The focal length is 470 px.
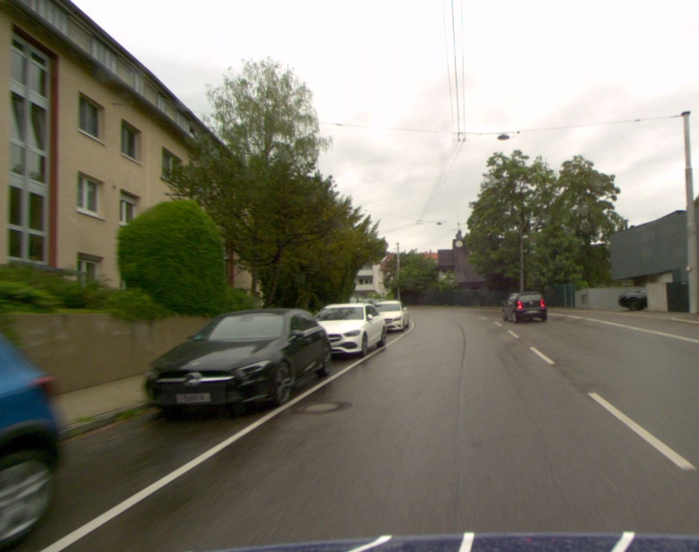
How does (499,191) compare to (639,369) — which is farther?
(499,191)

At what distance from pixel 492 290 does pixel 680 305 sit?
2984 cm

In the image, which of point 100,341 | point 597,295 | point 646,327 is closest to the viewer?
point 100,341

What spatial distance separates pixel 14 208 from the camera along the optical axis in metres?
18.4

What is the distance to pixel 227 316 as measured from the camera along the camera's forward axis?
14.0 metres

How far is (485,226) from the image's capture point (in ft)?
146

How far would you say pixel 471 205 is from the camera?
43.4 m

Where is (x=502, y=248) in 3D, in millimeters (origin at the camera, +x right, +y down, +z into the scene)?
(15027, -2766, 43856)

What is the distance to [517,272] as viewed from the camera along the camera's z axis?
40.5 meters

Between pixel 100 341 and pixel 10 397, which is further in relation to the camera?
pixel 100 341

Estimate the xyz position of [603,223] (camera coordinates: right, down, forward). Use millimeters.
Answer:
(21734, -4580, 36712)

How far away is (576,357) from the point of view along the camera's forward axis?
10.4 m

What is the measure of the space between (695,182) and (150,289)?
19.1 metres

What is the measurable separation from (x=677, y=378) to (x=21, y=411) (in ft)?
27.8

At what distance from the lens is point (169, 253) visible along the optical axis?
11155 mm

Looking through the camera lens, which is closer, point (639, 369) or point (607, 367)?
point (639, 369)

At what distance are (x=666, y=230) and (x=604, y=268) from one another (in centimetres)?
1323

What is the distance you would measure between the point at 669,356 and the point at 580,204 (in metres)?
35.2

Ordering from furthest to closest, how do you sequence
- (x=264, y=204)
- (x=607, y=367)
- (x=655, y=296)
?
(x=655, y=296), (x=264, y=204), (x=607, y=367)

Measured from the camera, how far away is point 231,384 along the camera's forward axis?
269 inches

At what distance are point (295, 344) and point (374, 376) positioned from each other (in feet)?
8.58

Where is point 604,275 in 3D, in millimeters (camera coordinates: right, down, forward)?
(23352, -119, 39081)

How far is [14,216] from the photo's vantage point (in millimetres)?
18360
